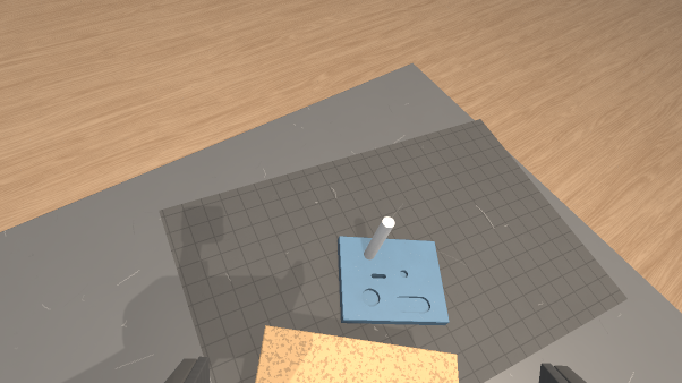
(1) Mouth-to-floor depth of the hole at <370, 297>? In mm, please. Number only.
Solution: 5
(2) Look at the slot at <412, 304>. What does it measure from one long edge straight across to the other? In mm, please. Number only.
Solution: 17
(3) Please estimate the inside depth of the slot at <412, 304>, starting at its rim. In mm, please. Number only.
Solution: 4
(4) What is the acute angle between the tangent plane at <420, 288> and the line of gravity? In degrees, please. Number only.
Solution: 90
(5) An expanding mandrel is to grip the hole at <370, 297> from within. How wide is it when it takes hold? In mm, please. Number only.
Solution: 18
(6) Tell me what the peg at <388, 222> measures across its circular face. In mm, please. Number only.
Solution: 12
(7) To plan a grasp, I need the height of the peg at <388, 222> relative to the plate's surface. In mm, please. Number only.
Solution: 70
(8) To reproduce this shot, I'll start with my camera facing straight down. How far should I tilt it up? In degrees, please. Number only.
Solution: 35
